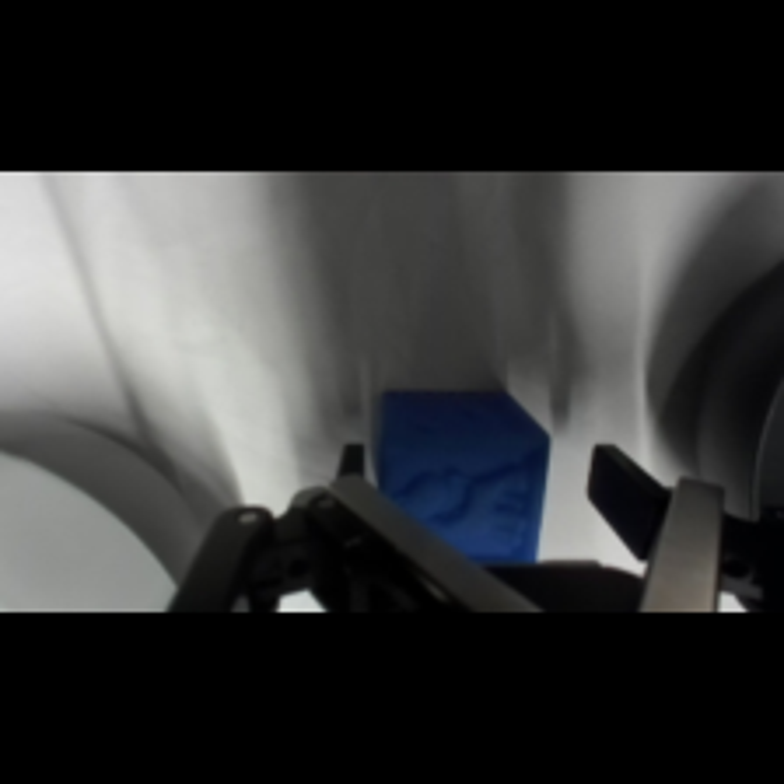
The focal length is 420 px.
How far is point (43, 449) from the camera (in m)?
0.131
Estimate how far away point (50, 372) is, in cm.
17.7
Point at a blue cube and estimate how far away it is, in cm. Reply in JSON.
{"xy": [463, 470], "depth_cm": 14.1}
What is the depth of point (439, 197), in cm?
16.1
